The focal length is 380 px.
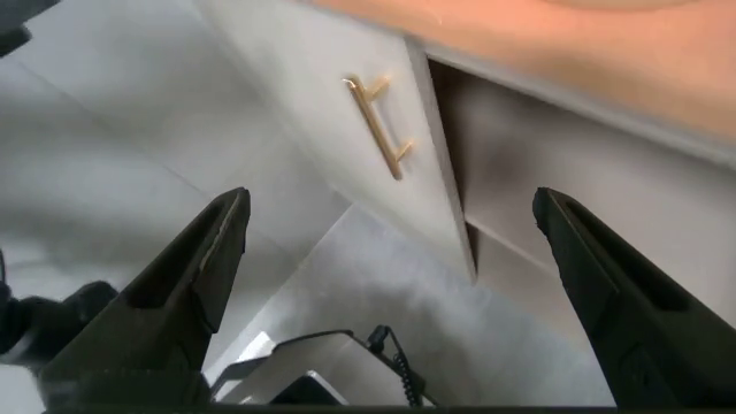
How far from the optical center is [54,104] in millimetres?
475

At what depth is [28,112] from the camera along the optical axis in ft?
1.525

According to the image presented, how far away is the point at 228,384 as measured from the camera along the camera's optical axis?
0.907 meters

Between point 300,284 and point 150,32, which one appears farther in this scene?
point 300,284

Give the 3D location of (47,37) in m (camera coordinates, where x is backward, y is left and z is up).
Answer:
(-0.431, 0.369, 0.194)

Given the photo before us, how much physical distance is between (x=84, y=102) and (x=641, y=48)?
599mm

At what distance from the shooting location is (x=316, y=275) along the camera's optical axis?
1.270 meters

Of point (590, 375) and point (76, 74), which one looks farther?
point (590, 375)

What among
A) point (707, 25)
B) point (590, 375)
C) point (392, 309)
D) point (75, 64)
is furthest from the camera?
point (392, 309)

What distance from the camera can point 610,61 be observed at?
0.164m

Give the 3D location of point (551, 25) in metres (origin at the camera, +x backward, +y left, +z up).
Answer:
(-0.174, -0.083, 0.083)

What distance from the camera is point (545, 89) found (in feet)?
0.644

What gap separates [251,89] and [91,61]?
0.240 metres

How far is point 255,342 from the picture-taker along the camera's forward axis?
1.286 meters

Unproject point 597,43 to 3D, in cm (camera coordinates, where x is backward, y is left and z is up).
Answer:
(-16.4, -9.9, 7.1)

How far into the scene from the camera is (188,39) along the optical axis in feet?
1.746

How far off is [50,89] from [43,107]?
1.10 inches

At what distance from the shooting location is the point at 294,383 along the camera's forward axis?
0.859 meters

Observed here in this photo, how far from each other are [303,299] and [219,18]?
95.0 centimetres

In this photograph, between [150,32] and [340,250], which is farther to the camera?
[340,250]

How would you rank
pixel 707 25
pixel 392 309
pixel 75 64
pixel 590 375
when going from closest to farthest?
1. pixel 707 25
2. pixel 75 64
3. pixel 590 375
4. pixel 392 309

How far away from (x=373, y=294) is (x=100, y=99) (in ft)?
2.856

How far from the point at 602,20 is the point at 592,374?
34.74 inches
